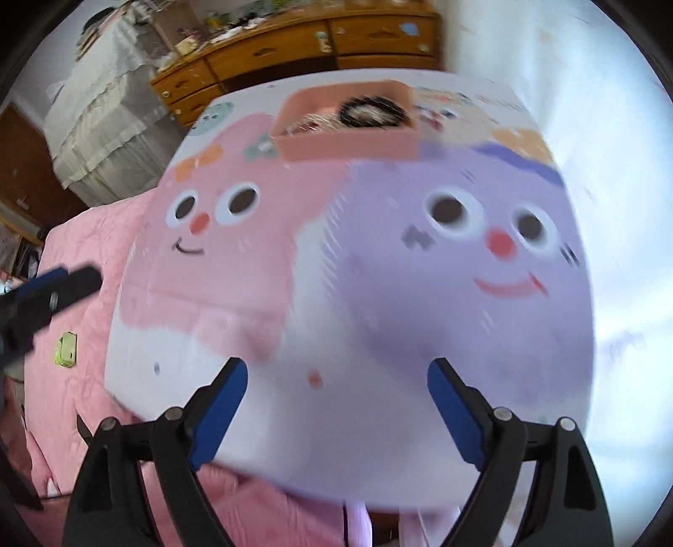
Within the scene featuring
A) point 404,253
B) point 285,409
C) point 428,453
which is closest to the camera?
point 428,453

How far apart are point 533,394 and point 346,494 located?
0.645 ft

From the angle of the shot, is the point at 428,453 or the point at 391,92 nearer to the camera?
the point at 428,453

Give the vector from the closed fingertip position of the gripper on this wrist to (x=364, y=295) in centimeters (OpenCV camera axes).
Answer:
(2.4, -3.2, 10.4)

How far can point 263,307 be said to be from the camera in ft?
0.816

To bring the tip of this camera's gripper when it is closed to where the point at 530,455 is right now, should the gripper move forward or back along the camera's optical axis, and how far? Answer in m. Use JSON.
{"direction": "back", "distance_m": 0.071}

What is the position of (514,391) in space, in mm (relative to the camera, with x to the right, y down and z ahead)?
(159, 92, 179)

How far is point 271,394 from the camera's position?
22.2 centimetres

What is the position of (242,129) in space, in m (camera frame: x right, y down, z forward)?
(-0.162, -0.274, 0.357)

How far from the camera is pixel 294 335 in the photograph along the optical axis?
0.769 ft

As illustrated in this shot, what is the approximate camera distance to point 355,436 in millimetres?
197

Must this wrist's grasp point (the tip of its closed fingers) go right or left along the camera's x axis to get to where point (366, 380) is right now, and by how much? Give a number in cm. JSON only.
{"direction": "right", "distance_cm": 2.4}

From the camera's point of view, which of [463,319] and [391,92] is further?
[391,92]

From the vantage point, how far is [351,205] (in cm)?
26.4

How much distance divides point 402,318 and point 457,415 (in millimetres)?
142

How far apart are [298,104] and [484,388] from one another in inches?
16.69

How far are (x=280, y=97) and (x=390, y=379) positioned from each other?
1.594 ft

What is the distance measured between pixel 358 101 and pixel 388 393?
356 millimetres

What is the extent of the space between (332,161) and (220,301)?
21.3 centimetres

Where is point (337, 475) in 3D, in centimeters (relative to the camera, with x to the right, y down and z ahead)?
(0.0, 16.8, 18.8)

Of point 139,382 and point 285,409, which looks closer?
point 285,409

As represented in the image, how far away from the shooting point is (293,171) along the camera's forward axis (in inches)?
11.69

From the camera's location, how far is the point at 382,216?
0.253 meters

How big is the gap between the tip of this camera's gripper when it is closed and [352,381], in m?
0.094

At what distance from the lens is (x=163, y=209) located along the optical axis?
0.338 meters

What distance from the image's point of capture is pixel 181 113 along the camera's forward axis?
33.06 inches

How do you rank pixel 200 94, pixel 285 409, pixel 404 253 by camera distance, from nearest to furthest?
pixel 285 409
pixel 404 253
pixel 200 94
